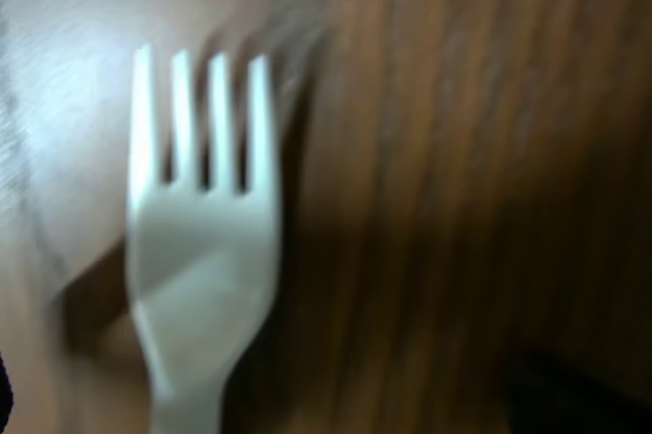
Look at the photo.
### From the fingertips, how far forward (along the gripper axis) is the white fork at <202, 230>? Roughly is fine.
1 cm

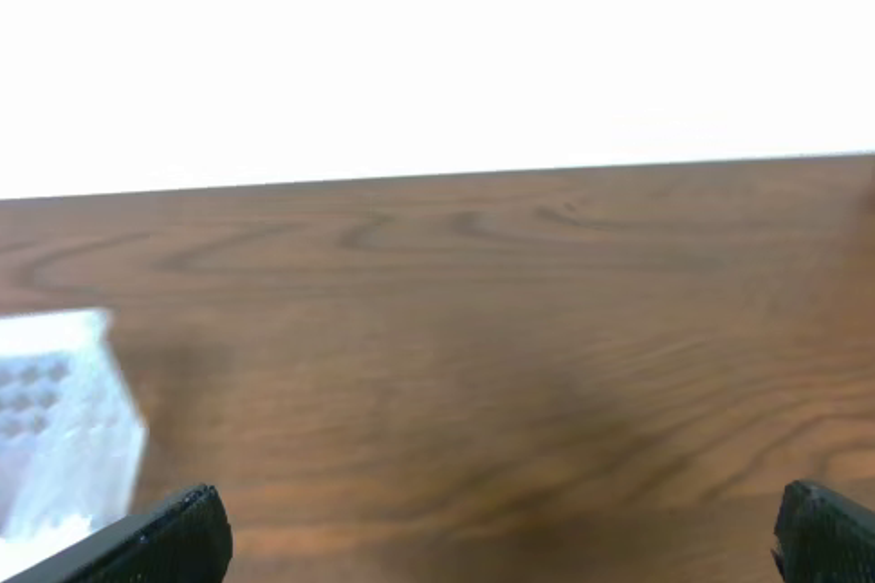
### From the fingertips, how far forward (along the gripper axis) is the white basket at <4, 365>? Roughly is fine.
18 cm

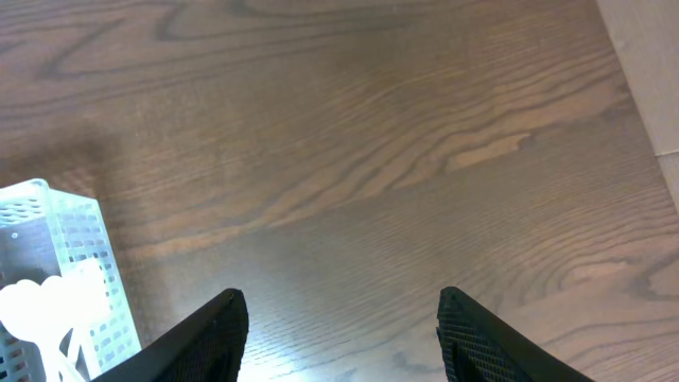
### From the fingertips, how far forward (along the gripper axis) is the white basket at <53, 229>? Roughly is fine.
18 cm

